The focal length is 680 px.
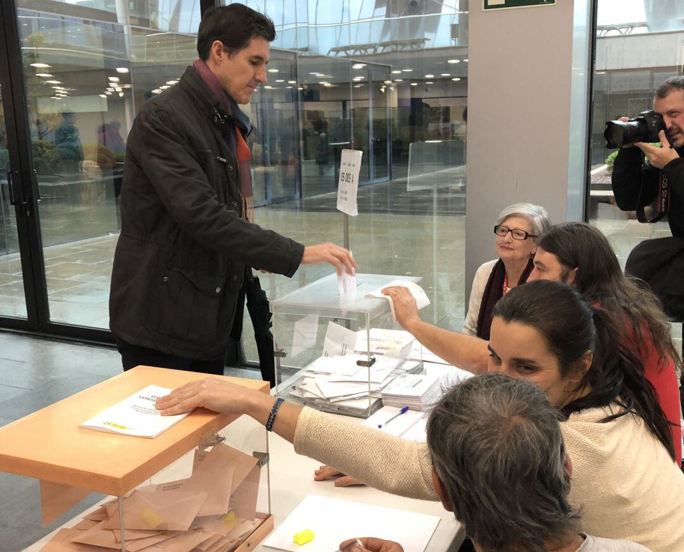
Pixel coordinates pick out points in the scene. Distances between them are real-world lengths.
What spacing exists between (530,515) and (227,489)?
596 mm

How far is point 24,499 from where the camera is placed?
9.22 ft

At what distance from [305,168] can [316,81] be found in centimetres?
51

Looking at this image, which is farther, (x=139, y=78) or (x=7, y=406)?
(x=139, y=78)

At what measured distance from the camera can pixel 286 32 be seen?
387cm

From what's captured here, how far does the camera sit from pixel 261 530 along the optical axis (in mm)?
1299

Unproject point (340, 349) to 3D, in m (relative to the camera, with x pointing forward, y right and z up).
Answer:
(2.04, 0.00, -0.22)

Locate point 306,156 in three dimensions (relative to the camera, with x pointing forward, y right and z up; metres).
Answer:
(4.09, -0.21, 0.72)

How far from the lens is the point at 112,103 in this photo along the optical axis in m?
4.59

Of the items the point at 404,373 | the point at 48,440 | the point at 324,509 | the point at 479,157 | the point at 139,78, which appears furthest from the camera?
the point at 139,78

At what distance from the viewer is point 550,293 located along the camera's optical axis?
1.40m

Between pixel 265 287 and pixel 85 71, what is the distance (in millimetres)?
1952

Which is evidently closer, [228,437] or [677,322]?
[228,437]

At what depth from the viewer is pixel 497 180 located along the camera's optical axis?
303cm

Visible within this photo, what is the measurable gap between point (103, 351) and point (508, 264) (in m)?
3.14

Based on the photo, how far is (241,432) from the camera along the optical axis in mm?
1308

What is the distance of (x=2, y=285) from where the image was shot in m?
5.48

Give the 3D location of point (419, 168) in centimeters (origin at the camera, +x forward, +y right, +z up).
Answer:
(371, 42, 59)

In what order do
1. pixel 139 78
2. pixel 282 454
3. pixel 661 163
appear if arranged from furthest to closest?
1. pixel 139 78
2. pixel 661 163
3. pixel 282 454

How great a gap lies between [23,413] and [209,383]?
281 cm

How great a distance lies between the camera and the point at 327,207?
421cm

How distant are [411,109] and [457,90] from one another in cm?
29

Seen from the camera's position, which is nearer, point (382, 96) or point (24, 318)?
point (382, 96)
